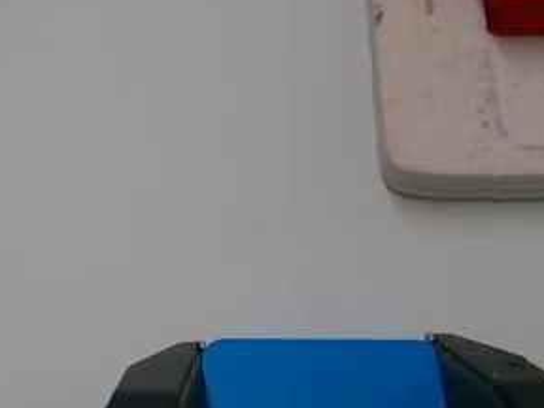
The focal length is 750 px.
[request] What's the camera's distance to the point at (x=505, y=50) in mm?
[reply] 134
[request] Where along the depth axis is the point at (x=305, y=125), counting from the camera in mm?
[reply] 129
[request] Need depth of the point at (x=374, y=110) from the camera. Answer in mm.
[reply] 130
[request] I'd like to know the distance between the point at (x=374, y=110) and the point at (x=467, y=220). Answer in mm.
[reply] 25
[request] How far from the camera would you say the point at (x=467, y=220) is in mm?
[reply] 121
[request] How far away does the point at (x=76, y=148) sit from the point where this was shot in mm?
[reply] 127
